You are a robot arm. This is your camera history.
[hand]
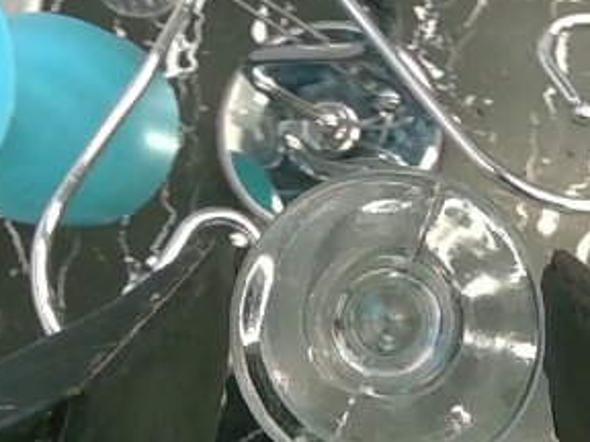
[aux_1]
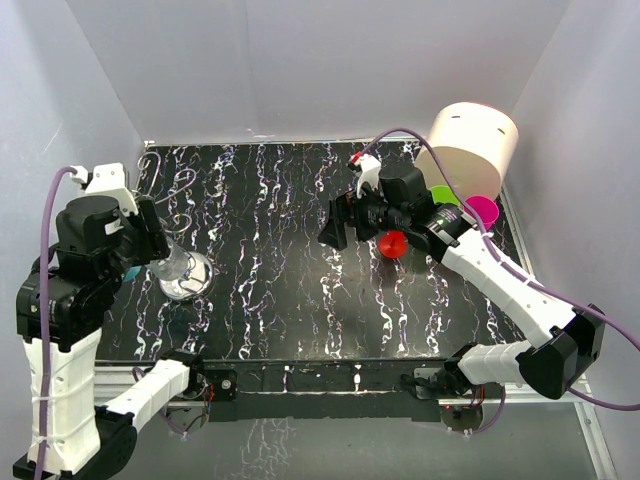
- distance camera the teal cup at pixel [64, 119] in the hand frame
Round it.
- 27 cm
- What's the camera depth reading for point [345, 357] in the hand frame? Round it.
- 14 cm
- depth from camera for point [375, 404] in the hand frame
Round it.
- 14 cm
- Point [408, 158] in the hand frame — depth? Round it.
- 49 cm
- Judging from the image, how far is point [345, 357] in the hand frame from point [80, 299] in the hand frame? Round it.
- 41 cm
